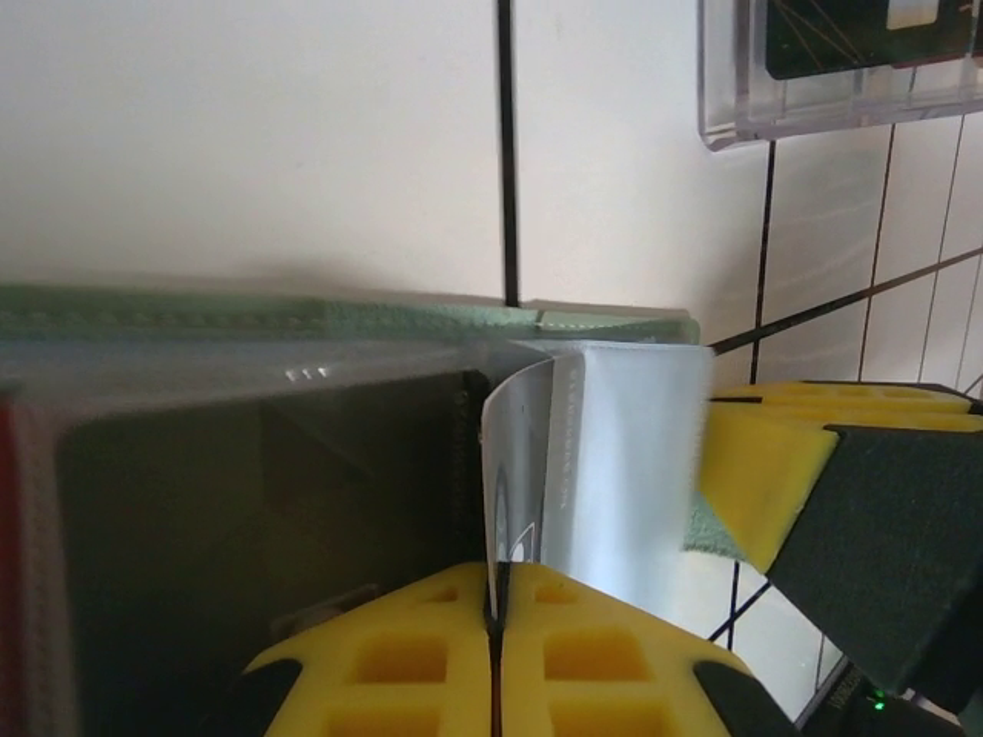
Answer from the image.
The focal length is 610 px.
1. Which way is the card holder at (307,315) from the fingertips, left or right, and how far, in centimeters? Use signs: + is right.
-2.6
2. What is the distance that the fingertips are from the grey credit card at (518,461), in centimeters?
2.2
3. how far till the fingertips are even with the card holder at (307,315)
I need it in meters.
0.009
